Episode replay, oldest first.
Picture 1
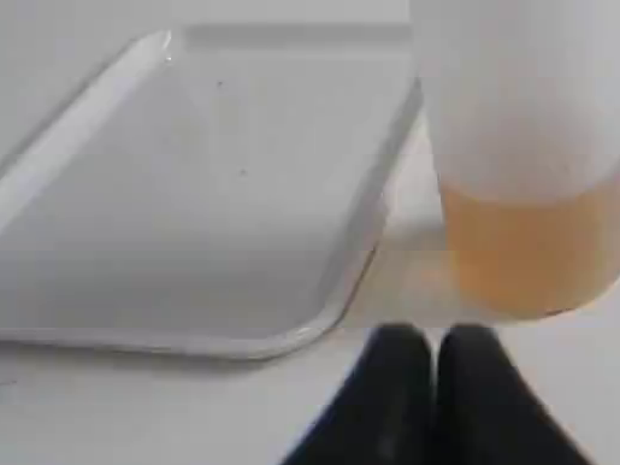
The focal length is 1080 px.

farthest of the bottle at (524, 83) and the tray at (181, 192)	the tray
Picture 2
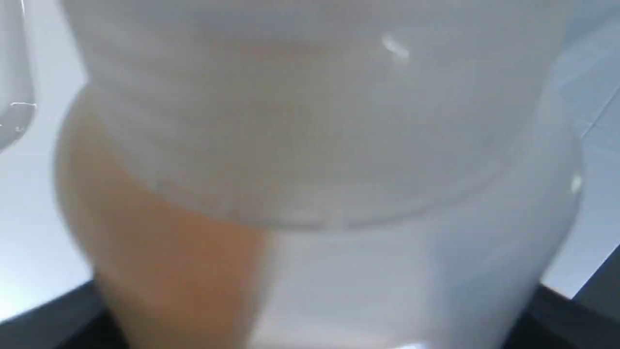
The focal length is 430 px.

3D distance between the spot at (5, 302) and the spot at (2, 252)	0.062 m
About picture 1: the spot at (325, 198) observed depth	0.486 m
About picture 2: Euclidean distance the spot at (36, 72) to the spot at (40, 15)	0.044 m
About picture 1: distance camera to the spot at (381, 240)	0.454 m
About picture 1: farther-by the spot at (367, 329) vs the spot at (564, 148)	0.058 m
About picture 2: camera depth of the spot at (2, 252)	0.374 m
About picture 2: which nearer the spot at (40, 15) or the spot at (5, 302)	the spot at (40, 15)
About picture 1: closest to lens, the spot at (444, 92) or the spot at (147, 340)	the spot at (444, 92)
